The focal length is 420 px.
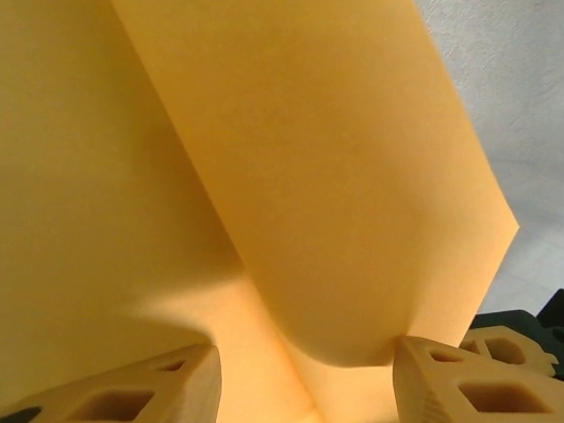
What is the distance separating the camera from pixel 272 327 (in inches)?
3.85

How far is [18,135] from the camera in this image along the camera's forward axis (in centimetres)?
5.5

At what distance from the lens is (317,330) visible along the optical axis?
0.310ft

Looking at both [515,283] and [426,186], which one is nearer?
[426,186]

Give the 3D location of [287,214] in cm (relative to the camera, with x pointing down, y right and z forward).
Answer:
(0.1, 0.1, 8.0)

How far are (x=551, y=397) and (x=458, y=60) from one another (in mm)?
90

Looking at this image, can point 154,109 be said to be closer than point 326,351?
Yes

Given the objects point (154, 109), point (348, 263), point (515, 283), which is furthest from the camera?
point (515, 283)

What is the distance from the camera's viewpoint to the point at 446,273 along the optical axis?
0.336ft

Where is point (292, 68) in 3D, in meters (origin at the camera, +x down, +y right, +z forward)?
(-0.024, 0.002, 0.070)

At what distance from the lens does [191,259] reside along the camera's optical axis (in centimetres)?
7.9

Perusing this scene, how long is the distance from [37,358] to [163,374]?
20mm

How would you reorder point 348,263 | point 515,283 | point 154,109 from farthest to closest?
point 515,283 > point 348,263 > point 154,109

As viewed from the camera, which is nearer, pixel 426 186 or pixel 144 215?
pixel 144 215

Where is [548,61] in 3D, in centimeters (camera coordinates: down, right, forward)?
(-5.9, 10.5, 15.7)

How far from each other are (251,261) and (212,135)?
0.028 metres

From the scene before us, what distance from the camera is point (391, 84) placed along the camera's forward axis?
0.264 feet

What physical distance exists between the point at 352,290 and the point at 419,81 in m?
0.047

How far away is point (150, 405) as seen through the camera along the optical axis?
6.6 centimetres

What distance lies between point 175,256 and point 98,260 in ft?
0.043

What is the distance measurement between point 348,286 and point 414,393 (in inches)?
0.98

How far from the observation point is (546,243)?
0.257 m

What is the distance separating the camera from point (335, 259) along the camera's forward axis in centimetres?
8.7
